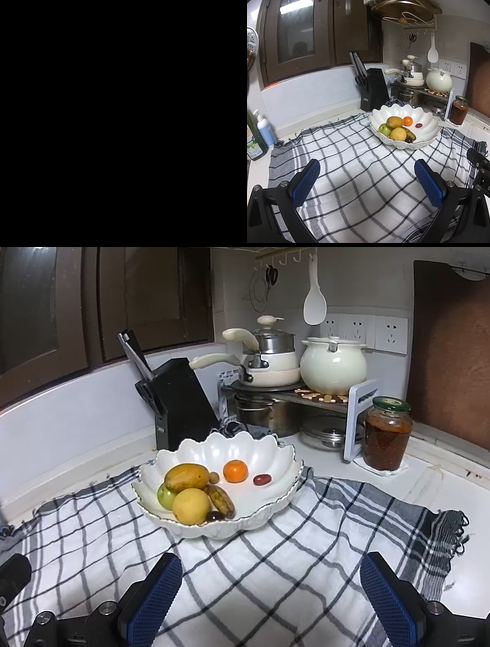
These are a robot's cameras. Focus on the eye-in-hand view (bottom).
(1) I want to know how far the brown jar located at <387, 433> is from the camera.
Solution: 17.4 inches.
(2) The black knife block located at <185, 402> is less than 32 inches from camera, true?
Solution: Yes.
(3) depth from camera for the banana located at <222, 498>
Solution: 15.1 inches.
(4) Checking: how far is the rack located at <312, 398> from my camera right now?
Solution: 20.9 inches.
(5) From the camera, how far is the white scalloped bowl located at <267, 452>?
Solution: 19.6 inches.
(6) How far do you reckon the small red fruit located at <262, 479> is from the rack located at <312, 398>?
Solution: 8.5 inches.
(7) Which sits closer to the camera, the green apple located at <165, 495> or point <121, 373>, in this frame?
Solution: The green apple located at <165, 495>.
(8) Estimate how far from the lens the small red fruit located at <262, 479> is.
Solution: 18.0 inches.
